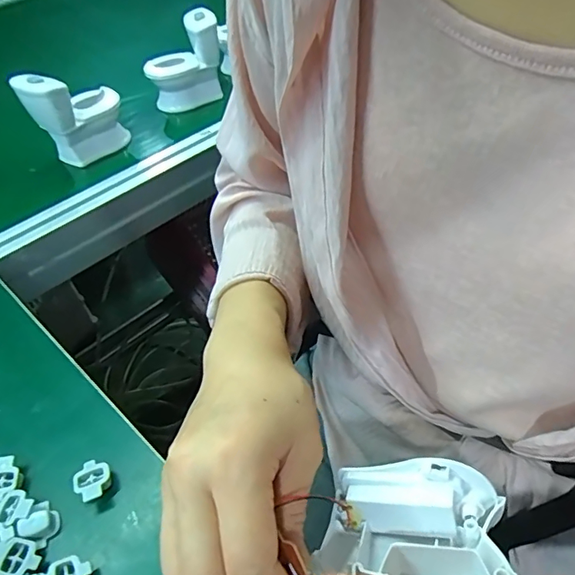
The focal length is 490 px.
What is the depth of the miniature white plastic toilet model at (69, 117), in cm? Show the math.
Opposite edges: (10, 77), (129, 143)
True size ~ 15.6 cm
Size in pixels = sqrt((129 - 10)**2 + (143 - 77)**2) = 136 px
Distance = focal length * true size / size in pixels = 490 * 15.6 / 136 = 56.2 cm
